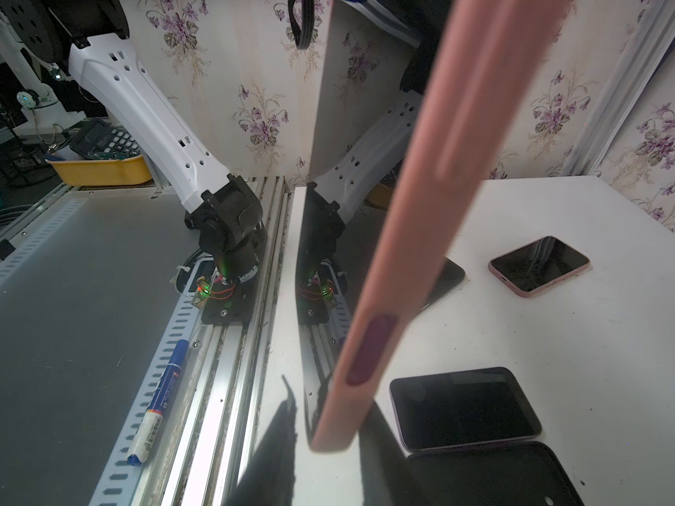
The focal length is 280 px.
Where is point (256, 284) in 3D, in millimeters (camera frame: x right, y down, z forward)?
(-131, 47, 452)

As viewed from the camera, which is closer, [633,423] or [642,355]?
[633,423]

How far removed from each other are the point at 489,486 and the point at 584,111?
749 millimetres

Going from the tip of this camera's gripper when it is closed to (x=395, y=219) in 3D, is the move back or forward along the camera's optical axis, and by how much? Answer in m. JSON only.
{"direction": "back", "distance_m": 0.055}

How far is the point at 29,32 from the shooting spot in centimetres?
27.4

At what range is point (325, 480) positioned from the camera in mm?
279

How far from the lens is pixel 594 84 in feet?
2.056

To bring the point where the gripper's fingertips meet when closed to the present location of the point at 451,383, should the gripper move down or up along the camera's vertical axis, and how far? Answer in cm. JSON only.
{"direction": "down", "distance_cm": 9.2}

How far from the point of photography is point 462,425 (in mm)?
311

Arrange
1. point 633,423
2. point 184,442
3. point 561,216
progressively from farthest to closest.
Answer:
point 561,216, point 633,423, point 184,442

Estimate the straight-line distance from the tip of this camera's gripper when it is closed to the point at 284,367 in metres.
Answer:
0.285

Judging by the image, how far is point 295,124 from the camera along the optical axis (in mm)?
640

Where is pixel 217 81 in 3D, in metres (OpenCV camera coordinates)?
(-0.251, -0.333, 0.575)

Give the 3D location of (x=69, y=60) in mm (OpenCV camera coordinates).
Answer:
(-295, -196, 292)

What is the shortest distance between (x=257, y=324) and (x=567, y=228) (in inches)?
22.91

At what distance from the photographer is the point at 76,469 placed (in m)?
0.278

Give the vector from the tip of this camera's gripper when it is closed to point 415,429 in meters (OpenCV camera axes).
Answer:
(0.086, 0.124, 0.212)

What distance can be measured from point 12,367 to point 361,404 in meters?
0.534

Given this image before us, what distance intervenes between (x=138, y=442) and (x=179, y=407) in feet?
0.158

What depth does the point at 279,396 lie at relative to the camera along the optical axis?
0.334 m

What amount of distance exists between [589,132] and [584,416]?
2.066 ft

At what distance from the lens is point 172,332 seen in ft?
1.275

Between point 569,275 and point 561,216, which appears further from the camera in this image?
point 561,216

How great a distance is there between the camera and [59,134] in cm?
88.1

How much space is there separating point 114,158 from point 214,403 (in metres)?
0.613

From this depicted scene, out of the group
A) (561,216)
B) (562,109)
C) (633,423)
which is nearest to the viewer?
(633,423)
